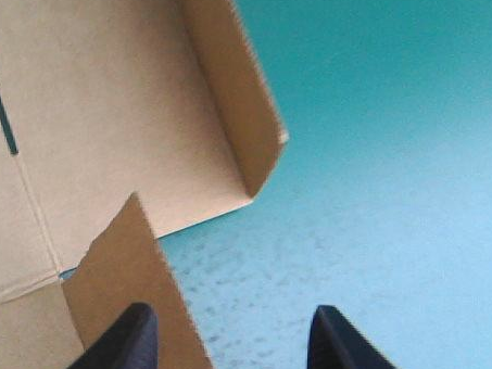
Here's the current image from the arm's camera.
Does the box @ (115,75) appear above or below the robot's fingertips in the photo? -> above
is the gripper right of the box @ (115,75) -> yes
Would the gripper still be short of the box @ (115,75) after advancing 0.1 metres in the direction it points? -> yes
